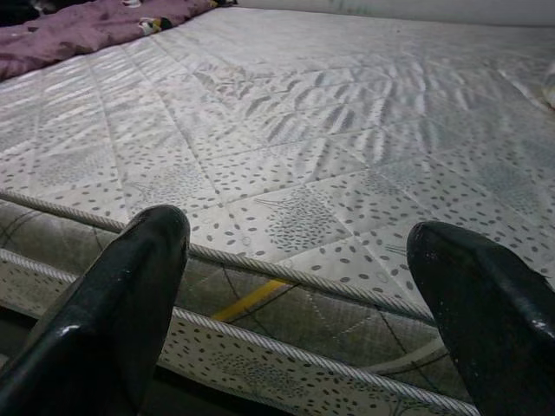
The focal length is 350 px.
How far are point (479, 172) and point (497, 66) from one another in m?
0.546

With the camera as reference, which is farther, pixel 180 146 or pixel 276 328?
pixel 180 146

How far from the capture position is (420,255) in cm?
9.5

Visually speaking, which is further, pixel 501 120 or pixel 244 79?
pixel 244 79

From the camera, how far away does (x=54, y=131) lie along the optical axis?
523 millimetres

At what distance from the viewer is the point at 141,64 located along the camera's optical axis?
0.795 meters

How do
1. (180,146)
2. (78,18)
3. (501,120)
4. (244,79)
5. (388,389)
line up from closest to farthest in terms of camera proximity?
(388,389) < (180,146) < (501,120) < (244,79) < (78,18)

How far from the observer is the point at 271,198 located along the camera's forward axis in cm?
38.7

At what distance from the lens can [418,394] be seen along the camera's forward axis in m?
0.289

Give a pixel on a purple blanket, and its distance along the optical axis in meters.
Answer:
[69,35], 0.878 meters

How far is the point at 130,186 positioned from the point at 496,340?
1.324ft

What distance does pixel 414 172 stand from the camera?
1.430 ft

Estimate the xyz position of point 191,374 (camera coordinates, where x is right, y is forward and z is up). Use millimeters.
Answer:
(-105, 423, -201)

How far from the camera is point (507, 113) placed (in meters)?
0.601

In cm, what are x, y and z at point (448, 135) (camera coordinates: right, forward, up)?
(25.5, 52.5, 10.8)

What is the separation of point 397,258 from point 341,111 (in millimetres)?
339

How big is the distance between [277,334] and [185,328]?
9.8 centimetres

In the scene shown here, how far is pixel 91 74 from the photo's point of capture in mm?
738
